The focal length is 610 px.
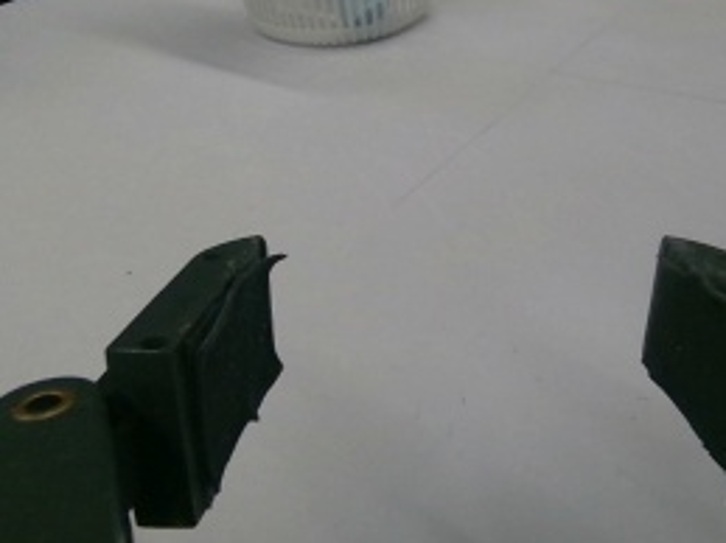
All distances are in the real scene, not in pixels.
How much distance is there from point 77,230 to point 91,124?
0.337ft

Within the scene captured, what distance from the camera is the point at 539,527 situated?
13.6cm

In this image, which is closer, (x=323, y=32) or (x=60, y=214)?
(x=60, y=214)

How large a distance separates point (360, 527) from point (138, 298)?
0.390 ft

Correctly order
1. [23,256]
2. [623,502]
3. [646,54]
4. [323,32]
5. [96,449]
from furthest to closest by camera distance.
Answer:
[323,32], [646,54], [23,256], [623,502], [96,449]

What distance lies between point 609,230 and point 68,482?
0.188 meters

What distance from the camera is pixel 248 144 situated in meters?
0.292

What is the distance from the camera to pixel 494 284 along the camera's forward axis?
19.6cm

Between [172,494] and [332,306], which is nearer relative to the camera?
[172,494]

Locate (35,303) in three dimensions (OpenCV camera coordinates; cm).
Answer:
(-11.6, 1.1, 22.6)

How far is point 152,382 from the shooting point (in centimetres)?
7.1

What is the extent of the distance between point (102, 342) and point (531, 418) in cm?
13.7

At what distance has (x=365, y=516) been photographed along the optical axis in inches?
5.72

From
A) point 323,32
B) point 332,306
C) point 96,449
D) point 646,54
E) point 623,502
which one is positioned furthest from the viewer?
point 323,32

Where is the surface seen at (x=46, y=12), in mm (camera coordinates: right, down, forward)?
(-254, -209, 506)

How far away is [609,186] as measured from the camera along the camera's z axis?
225 mm

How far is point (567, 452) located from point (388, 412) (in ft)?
0.156

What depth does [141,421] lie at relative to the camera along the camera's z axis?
7.3 cm

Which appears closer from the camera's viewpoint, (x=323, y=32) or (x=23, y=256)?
(x=23, y=256)

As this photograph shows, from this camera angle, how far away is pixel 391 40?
1.198ft

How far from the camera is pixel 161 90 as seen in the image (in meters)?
0.355

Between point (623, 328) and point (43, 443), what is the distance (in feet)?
0.503

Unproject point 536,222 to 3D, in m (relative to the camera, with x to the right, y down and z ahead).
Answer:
(0.063, -0.018, 0.215)
